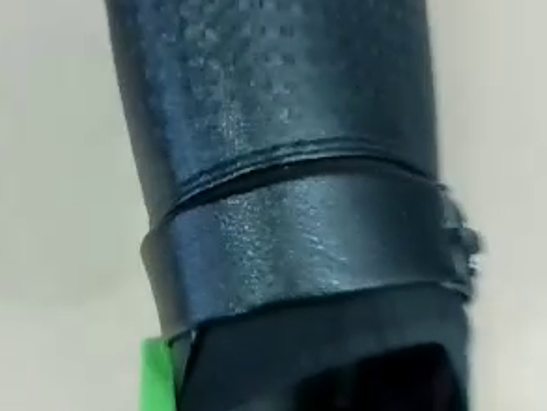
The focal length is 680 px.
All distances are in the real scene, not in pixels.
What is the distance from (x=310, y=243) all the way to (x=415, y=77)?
0.137ft

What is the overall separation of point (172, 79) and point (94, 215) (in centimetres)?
23.3

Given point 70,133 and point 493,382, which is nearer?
point 70,133

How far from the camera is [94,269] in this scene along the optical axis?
1.167 feet

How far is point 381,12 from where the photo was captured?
0.408ft

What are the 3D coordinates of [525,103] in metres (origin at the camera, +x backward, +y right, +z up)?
(-0.307, 0.121, 0.047)

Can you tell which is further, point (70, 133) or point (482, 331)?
point (482, 331)

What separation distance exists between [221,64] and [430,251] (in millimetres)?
50

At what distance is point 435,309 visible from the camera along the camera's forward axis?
0.117 m

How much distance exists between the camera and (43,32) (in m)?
0.299

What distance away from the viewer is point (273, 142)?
11.6 centimetres

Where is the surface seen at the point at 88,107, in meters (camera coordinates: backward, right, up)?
(-0.316, -0.089, 0.048)

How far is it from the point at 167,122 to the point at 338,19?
0.037m

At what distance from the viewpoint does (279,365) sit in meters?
0.112

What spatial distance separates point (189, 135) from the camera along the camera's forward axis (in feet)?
0.397

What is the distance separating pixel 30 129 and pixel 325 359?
25.5 centimetres

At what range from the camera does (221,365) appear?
0.370ft

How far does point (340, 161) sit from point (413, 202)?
16mm

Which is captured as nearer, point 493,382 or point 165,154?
point 165,154

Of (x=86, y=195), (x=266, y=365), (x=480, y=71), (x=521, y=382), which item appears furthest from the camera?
(x=521, y=382)

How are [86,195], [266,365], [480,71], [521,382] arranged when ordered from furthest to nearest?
[521,382], [86,195], [480,71], [266,365]

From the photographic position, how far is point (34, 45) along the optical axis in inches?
11.90

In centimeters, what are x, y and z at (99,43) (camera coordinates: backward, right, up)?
(-30.1, -8.0, 7.6)
